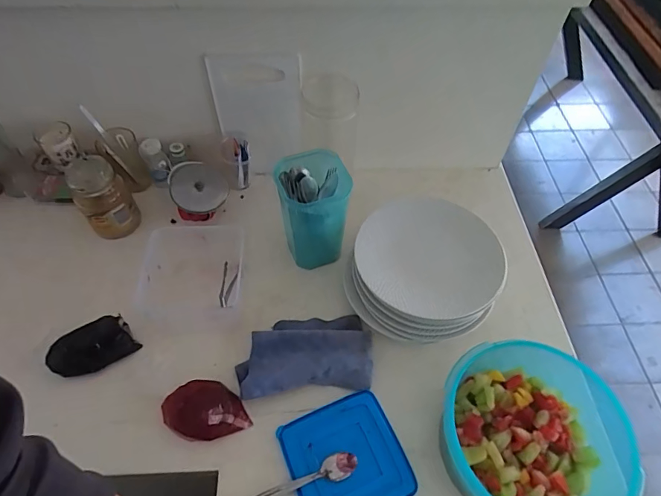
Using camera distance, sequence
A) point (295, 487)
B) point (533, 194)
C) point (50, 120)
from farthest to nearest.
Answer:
point (533, 194), point (50, 120), point (295, 487)

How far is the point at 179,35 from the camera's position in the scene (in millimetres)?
603

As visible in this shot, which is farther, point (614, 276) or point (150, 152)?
point (614, 276)

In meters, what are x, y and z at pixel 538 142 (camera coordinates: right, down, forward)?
(1.105, -0.559, 2.260)

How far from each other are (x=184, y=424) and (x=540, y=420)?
43.6cm

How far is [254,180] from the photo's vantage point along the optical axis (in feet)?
2.715

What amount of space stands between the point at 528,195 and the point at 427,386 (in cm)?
174.2

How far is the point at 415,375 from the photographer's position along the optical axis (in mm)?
605

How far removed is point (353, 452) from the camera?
538mm

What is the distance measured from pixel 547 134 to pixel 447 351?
6.860 ft

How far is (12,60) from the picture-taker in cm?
62.3

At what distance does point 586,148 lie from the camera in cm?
234.2

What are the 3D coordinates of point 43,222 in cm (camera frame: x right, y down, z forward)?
(-53.1, -4.7, 78.7)

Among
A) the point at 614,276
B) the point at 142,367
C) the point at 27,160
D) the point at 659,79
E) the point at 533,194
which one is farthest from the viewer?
the point at 533,194

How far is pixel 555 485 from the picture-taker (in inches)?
19.28

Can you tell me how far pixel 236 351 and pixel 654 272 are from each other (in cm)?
184.9

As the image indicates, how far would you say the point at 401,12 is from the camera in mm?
631

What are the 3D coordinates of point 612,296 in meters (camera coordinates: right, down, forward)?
(1.109, 0.192, 1.674)

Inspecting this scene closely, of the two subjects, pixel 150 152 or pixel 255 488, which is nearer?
pixel 255 488

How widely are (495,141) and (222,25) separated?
1.781 ft

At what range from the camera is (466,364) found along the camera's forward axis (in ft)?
1.676

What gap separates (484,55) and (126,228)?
0.668 m
